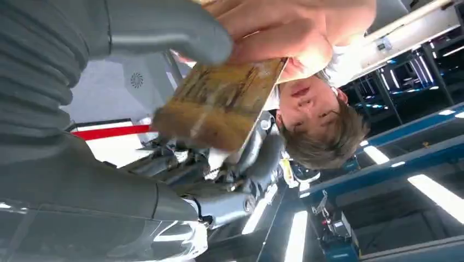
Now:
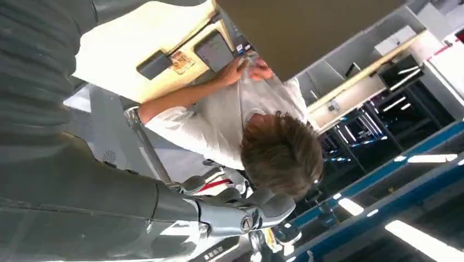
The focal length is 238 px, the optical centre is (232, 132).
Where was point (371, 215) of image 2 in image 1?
[395, 166]
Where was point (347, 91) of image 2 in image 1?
[406, 27]
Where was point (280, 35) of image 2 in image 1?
out of view
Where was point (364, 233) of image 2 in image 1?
[383, 181]
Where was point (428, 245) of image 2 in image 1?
[449, 202]
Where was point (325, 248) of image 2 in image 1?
[340, 189]
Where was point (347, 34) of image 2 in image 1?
out of view
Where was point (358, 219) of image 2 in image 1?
[380, 168]
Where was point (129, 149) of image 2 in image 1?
[156, 74]
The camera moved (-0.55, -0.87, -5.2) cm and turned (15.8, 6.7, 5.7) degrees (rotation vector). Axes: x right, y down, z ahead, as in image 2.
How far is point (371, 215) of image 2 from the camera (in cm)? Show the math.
In image 1: (395, 166)
Lens distortion: small
Without the rotation = (395, 166) rotated by (-15.8, -6.7, -5.7) degrees = (372, 217)
Shift in y = 217 − 215 = 2 px, too small to triangulate
Depth ≈ 350.2 cm
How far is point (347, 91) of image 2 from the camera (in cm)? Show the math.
In image 1: (406, 27)
Lens distortion: small
Without the rotation = (406, 27) rotated by (-15.8, -6.7, -5.7) degrees = (348, 90)
Shift in x = 348 − 347 = 1 px, too small to triangulate
Depth ≈ 258.6 cm
